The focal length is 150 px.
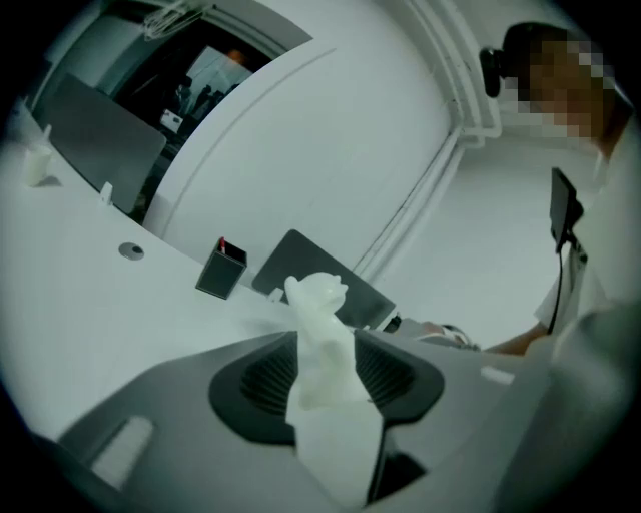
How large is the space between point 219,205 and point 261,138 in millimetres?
307

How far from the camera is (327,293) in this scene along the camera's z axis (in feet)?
0.53

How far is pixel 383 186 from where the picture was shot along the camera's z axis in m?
0.81

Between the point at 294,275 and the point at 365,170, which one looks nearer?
the point at 294,275

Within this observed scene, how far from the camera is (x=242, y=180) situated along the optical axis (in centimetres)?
51.0

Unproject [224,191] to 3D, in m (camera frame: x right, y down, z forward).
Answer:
(-0.374, -0.241, 0.495)

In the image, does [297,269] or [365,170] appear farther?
[365,170]

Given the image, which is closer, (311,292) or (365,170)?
(311,292)

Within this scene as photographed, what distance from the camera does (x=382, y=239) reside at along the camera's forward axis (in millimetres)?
912

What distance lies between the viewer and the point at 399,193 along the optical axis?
2.920 ft

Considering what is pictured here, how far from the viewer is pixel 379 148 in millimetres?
702

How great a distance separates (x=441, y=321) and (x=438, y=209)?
918 mm

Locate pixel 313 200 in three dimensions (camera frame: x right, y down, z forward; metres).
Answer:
(-0.039, -0.249, 0.672)

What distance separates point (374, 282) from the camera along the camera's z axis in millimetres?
1038

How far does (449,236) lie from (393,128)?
0.86 meters

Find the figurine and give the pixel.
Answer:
[321, 332]

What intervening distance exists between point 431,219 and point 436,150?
0.58 m

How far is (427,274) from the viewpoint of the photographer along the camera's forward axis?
963 mm

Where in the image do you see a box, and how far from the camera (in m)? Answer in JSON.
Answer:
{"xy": [221, 272], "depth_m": 0.314}
